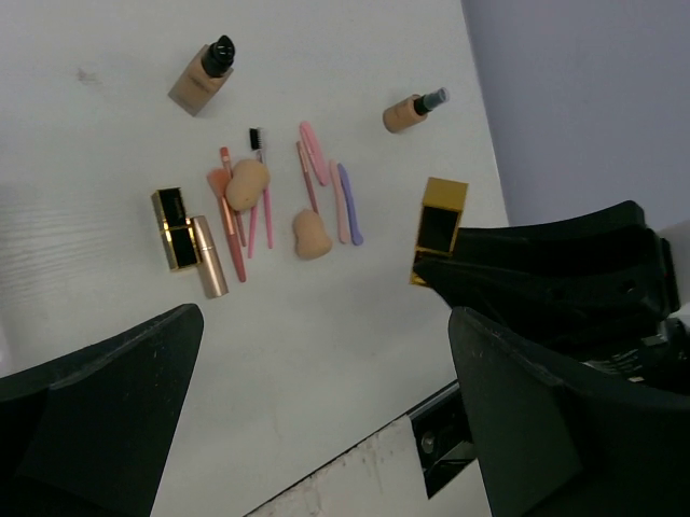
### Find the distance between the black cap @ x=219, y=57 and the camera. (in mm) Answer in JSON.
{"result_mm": 343}

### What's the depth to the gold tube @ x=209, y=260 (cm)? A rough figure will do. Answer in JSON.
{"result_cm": 40}

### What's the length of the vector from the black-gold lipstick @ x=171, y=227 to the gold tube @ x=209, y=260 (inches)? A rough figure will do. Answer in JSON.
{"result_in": 2}

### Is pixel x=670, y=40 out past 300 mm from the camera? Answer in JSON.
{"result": true}

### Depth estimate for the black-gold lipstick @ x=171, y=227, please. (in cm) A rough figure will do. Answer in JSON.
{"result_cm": 38}

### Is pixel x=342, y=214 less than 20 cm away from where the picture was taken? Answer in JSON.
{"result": false}

